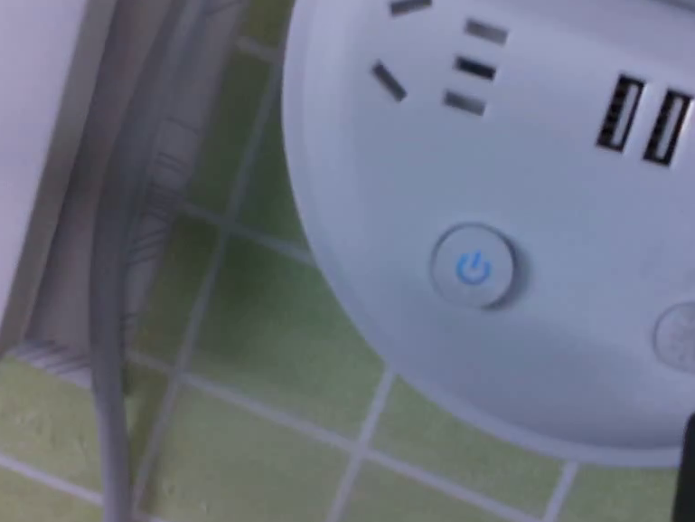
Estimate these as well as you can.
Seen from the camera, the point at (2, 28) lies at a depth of 0.155 meters.
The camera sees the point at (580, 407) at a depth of 0.156 meters.
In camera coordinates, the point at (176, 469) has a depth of 0.210 meters.
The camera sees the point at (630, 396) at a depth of 0.154 meters.
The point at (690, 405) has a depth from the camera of 0.152 meters.
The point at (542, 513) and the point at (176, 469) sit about 0.091 meters from each other.
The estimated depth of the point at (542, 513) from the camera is 0.195 meters.
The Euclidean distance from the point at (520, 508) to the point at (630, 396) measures 0.055 meters.
